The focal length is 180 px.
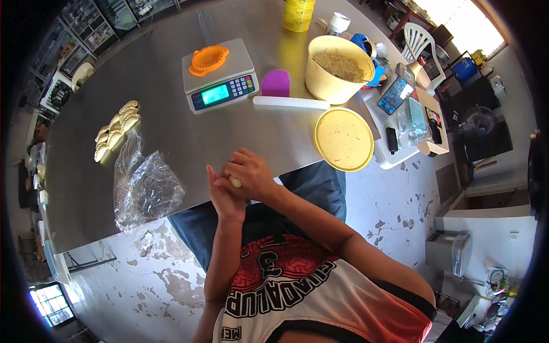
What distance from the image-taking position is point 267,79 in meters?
0.484

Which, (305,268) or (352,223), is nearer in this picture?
(305,268)

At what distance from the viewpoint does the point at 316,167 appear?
1.790ft

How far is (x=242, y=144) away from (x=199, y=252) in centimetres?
120.6

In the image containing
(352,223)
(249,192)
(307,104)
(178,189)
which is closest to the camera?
(249,192)

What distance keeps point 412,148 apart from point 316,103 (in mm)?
459

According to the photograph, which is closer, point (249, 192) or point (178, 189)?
point (249, 192)

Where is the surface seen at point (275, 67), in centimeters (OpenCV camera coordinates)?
(0.3, -42.1, 58.9)

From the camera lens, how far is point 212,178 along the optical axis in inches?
12.65

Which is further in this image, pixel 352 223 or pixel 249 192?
pixel 352 223

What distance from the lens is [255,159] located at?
0.334m

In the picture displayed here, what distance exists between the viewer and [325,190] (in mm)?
503

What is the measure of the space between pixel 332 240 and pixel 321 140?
27.4 centimetres

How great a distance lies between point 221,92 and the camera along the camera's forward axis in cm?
46.5

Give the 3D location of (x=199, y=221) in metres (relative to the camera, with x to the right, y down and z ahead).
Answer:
(-0.235, 0.144, 0.499)

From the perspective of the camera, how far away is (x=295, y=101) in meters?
0.483

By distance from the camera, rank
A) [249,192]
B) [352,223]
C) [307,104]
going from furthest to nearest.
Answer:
[352,223], [307,104], [249,192]

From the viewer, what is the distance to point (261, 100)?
1.562 ft

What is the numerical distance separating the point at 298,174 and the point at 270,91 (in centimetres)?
28.3

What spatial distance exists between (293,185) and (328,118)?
243 mm

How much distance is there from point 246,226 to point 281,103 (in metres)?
0.376

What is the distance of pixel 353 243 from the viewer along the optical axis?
1.148 feet

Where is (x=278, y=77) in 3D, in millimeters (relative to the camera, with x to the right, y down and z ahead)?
(14, -305, 482)
